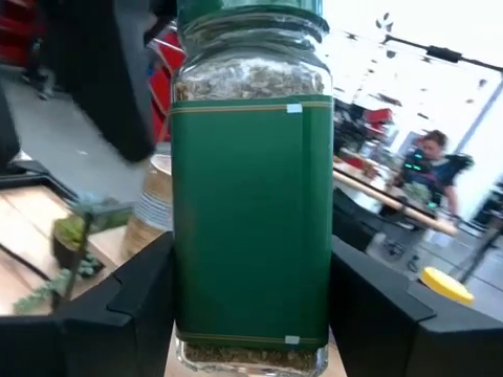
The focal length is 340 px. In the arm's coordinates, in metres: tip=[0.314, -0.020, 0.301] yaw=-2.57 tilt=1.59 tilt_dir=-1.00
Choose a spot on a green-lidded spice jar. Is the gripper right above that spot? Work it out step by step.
Green-lidded spice jar: at (254, 189)
Going straight down, the gripper lands at: (250, 248)
Error right in the picture ≈ -0.010 m
Error up in the picture ≈ -0.019 m, after correcting for the viewing angle (in raw pixels, the point is above the landing spot)
Picture right, in the arm's axes = (cos(yaw), sin(yaw)) = (cos(-2.57), sin(-2.57)) = (-0.841, -0.541)
Picture up, in the arm's axes = (-sin(yaw), cos(yaw)) = (0.541, -0.841)
Move = error right * picture right + error up * picture up = -0.010 * (-0.841, -0.541) + (-0.019) * (0.541, -0.841) = (-0.002, 0.021) m
Target = tip + move = (0.314, -0.020) + (-0.002, 0.021) = (0.312, 0.001) m
Distance to move = sqrt((-0.002)^2 + 0.021^2) = 0.021 m
Lined up (within 0.02 m)? 0.021 >= 0.02, so no
